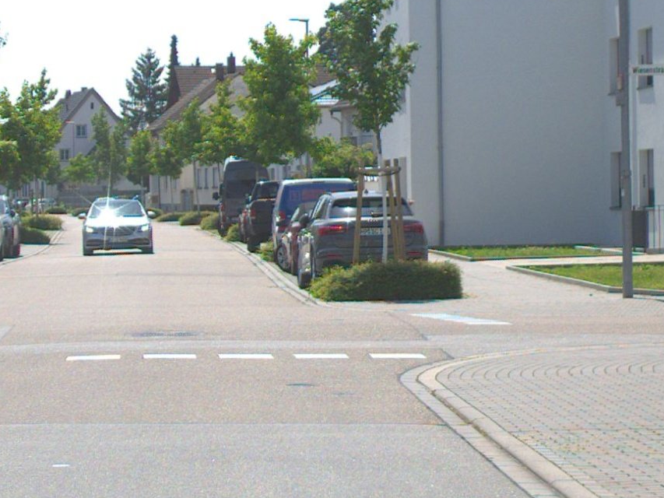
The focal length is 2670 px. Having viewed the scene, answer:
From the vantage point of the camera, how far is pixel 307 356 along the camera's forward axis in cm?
2409

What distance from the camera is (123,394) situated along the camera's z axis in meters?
20.1

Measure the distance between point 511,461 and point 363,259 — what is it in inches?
906

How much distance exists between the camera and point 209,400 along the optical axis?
64.0 feet

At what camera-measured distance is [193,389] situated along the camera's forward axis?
2063 cm

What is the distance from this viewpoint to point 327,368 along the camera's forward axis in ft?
74.5

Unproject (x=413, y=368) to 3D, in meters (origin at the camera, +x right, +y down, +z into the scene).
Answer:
(0.70, 1.01, 22.80)

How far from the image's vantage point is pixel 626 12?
68859 millimetres

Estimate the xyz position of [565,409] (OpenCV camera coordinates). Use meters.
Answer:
(1.62, 1.11, 18.61)

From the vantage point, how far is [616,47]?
68.9 m

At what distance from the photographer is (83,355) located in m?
24.4

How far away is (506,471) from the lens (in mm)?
14982

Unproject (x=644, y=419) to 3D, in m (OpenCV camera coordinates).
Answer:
(2.08, 1.13, 17.82)
